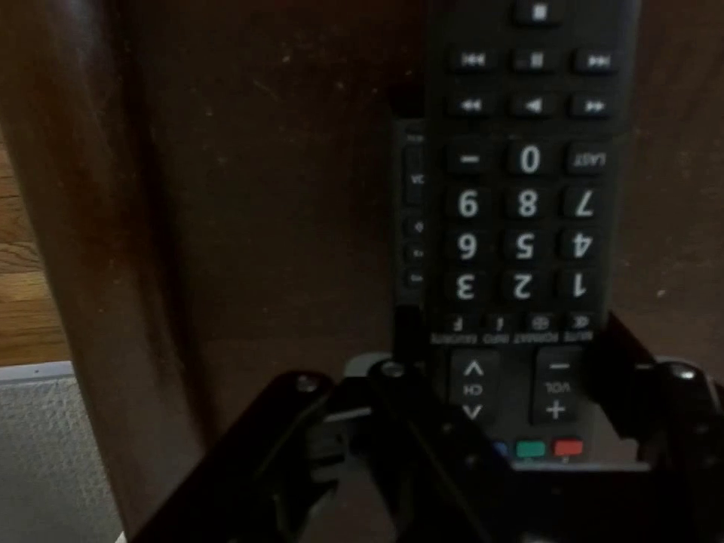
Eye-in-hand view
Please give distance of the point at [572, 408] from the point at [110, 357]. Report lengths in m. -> They're about 0.158 m apart.
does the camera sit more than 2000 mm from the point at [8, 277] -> No
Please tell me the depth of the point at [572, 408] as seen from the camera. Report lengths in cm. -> Approximately 14.6 cm.
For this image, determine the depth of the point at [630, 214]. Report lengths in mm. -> 200 mm or so.
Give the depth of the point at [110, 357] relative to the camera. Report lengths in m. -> 0.204 m from the camera.
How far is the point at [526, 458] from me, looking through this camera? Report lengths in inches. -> That's 5.9 in.
